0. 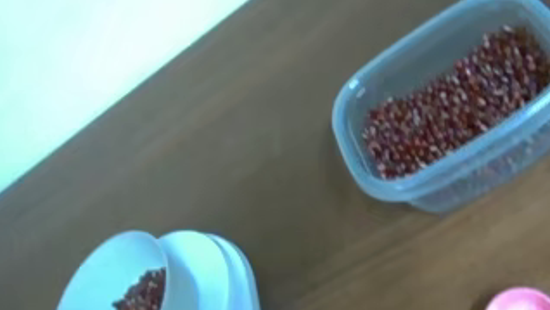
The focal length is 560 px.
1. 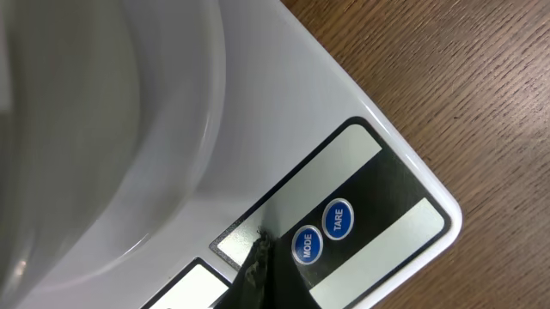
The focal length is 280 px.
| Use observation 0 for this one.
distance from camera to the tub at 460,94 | 0.385 m. |
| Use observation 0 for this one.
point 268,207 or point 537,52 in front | Point 537,52. |
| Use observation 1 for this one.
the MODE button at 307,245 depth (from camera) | 0.099 m. |
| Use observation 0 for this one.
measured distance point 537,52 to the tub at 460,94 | 0.058 m. |
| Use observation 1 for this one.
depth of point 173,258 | 0.100 m. |
